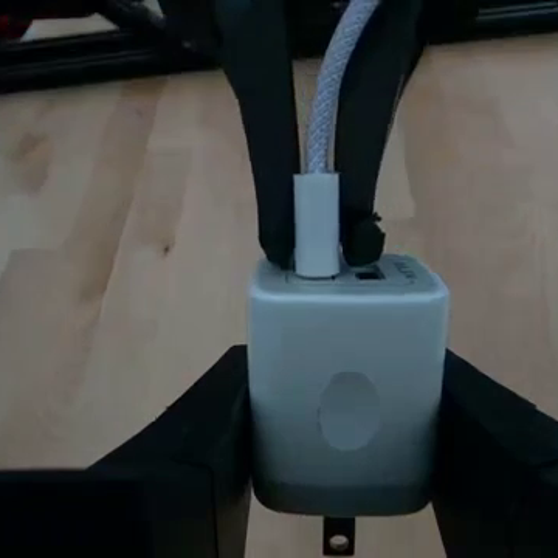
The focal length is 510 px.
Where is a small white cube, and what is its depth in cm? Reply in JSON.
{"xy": [352, 386], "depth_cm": 7.8}
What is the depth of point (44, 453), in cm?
28.3
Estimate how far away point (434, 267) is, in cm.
33.1
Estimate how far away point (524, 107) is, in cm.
42.6
